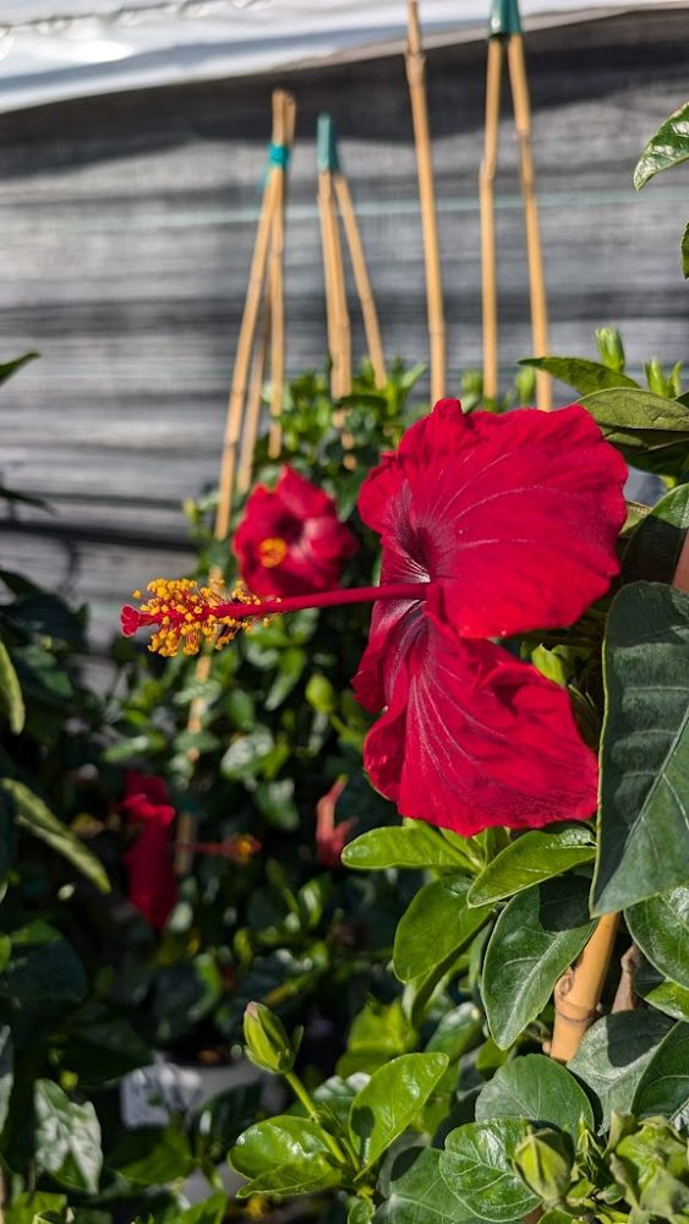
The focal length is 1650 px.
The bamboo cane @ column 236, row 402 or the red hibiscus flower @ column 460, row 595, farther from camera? the bamboo cane
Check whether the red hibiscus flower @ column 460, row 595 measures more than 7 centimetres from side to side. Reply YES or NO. YES
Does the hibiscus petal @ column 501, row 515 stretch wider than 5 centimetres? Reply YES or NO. YES
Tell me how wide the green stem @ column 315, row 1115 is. 0.3 centimetres
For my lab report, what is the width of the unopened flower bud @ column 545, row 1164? 1.4 centimetres
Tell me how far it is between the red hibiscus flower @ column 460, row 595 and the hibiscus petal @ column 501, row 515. 2.5 centimetres
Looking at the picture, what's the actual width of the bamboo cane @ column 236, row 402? 0.9 centimetres
